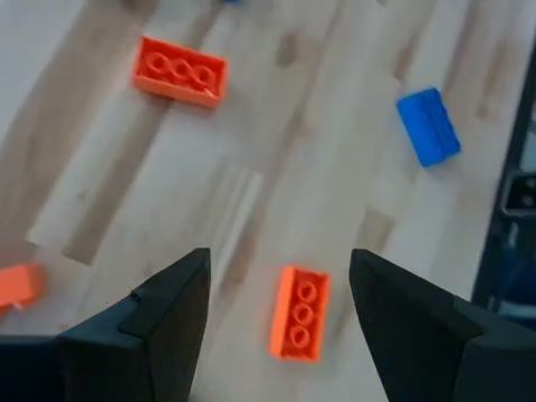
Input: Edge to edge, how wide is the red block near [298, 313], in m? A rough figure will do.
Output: About 0.04 m.
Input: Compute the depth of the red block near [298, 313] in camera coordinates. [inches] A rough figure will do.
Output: About 11 in.
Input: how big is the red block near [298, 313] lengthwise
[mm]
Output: About 66 mm.
